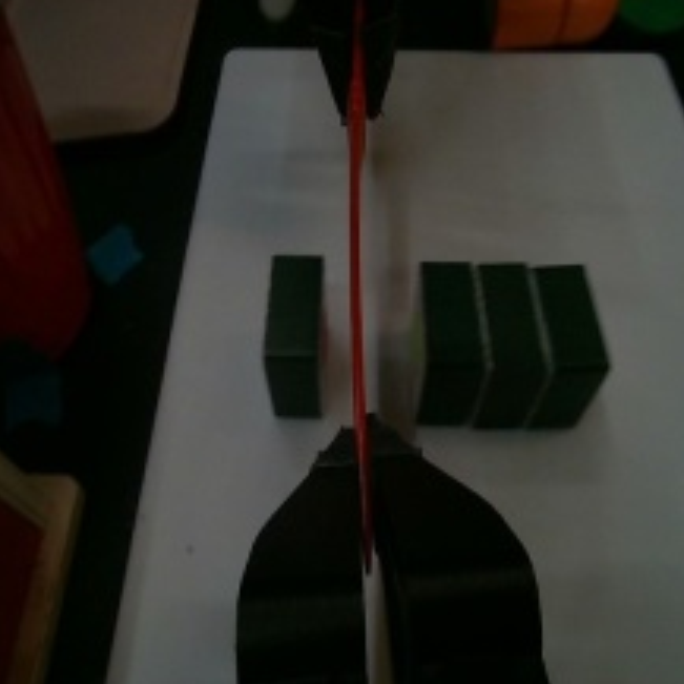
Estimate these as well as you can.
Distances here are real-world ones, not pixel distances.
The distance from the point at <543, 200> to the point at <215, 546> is 6 in.
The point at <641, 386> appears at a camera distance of 7 in.
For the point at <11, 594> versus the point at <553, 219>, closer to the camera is the point at <11, 594>.
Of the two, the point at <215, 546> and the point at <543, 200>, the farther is the point at <543, 200>.
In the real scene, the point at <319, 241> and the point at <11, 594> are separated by 5 in, point to point.
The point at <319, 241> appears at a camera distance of 8 in.
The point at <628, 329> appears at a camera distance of 7 in.
